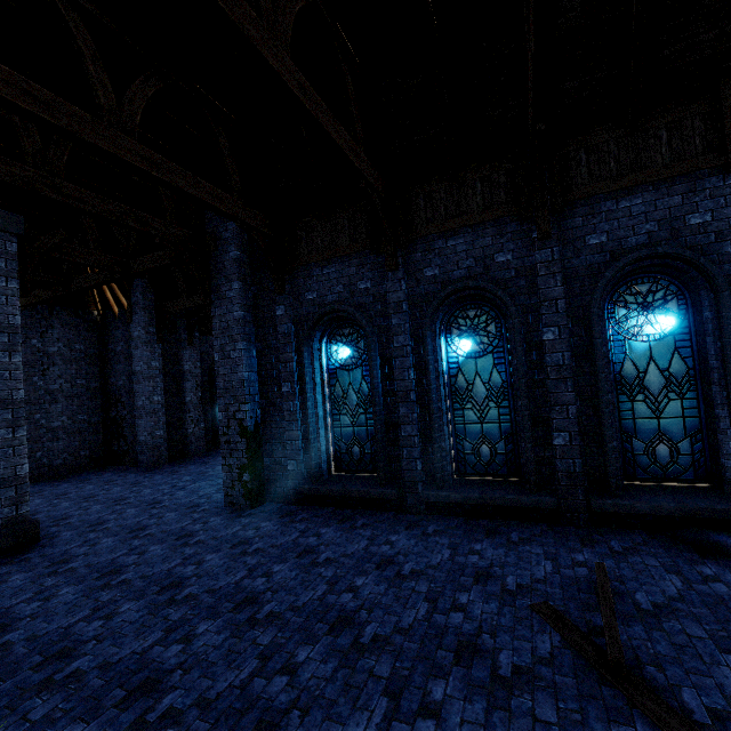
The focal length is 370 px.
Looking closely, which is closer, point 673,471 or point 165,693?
point 165,693

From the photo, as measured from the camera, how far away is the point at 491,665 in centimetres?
367

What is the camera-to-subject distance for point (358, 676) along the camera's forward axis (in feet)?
12.0

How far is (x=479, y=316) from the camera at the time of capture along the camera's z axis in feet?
25.4

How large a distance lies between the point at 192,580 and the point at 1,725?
8.69ft

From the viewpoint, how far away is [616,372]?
6746 millimetres

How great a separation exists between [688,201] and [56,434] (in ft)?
68.9

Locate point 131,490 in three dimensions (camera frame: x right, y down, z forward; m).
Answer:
(-7.59, 4.07, 11.88)

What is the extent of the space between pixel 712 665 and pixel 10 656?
7.62 m

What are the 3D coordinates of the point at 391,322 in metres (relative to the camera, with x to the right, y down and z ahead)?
(0.57, -0.94, 8.04)

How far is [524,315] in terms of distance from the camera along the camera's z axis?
7016 millimetres

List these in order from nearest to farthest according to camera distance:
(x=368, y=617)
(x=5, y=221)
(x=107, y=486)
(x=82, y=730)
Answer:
(x=82, y=730) < (x=368, y=617) < (x=5, y=221) < (x=107, y=486)

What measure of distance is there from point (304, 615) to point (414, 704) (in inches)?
73.9

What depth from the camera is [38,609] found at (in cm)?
536

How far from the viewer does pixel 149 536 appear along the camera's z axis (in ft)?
25.7

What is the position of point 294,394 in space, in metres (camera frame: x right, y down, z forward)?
(-1.77, 0.72, 9.06)

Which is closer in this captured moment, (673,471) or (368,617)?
(368,617)

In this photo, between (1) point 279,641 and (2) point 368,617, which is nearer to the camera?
(1) point 279,641

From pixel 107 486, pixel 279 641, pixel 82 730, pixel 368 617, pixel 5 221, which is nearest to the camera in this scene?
pixel 82 730

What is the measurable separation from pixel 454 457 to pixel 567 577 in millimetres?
3139

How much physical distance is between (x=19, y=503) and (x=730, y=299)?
45.0 feet

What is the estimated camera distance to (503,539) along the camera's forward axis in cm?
634

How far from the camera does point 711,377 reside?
599cm
